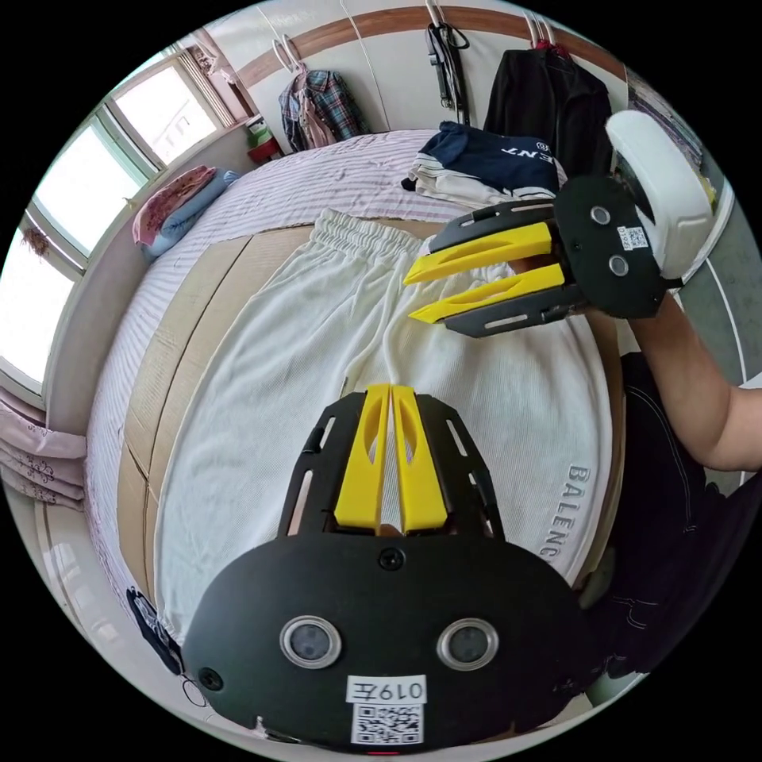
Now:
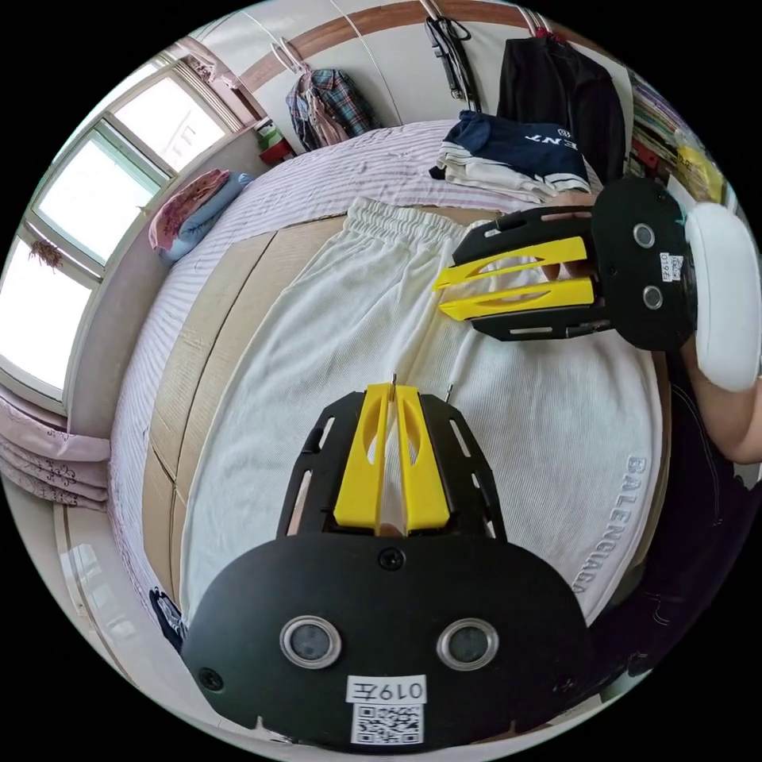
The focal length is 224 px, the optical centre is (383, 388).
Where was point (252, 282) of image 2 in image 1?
[225, 286]
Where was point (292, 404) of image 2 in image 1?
[254, 406]
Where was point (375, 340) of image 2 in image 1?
[329, 349]
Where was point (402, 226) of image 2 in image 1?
[363, 239]
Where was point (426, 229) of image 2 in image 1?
[384, 243]
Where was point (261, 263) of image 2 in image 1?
[235, 268]
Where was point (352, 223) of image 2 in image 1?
[318, 234]
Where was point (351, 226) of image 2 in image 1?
[317, 237]
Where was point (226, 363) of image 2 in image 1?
[197, 365]
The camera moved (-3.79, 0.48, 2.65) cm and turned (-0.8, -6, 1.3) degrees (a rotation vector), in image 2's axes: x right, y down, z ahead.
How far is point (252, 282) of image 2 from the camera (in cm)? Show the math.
In image 1: (225, 286)
Lens distortion: too large to triangulate
Depth by eye ≈ 51.6 cm
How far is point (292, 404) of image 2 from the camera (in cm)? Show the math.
In image 1: (254, 406)
Lens distortion: too large to triangulate
Depth by eye ≈ 34.6 cm
